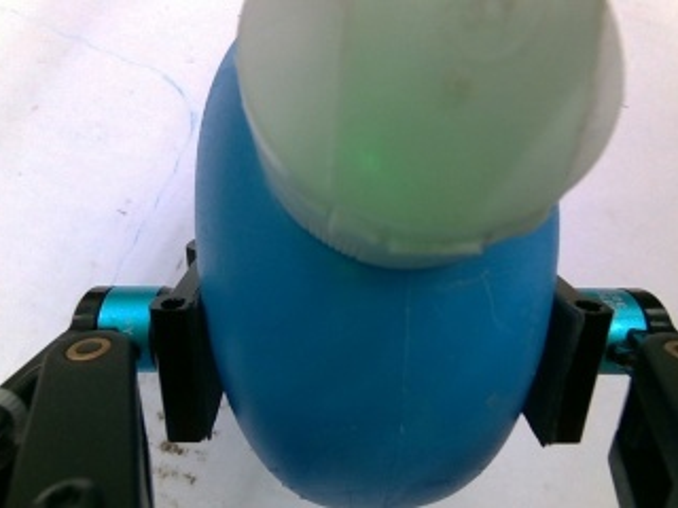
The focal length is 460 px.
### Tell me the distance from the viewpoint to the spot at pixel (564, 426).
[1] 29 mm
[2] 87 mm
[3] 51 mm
2

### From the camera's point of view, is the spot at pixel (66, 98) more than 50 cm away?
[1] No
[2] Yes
1

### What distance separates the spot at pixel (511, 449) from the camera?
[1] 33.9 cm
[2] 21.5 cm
2

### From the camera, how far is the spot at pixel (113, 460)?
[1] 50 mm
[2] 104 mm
1

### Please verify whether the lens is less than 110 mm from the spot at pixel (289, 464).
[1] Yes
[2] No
1

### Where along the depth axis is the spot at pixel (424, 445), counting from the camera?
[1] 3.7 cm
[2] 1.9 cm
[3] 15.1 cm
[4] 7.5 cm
4

